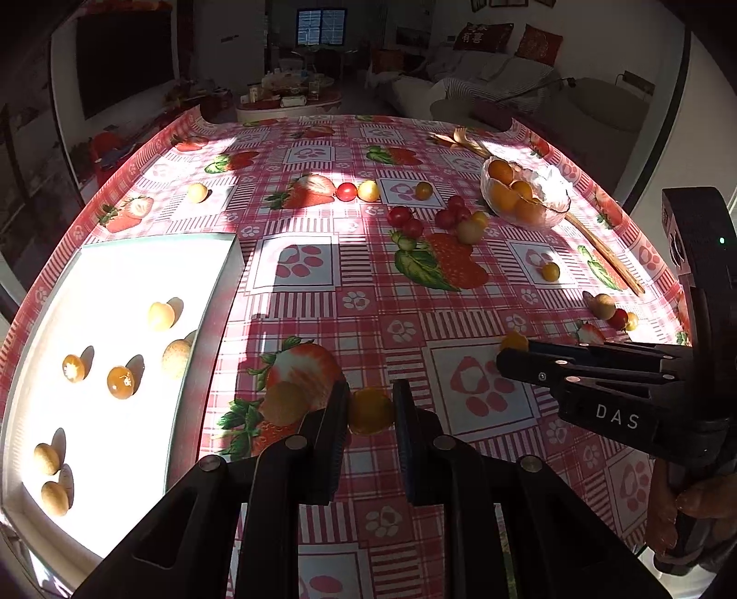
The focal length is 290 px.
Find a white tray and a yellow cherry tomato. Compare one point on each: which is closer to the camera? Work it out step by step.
White tray: at (216, 295), depth ≈ 16.4 cm
Yellow cherry tomato: at (371, 411), depth ≈ 11.2 cm
Comparison: 11.2 < 16.4
Closer: yellow cherry tomato
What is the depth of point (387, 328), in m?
0.196
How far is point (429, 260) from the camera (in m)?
0.243
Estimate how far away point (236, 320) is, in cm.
18.9
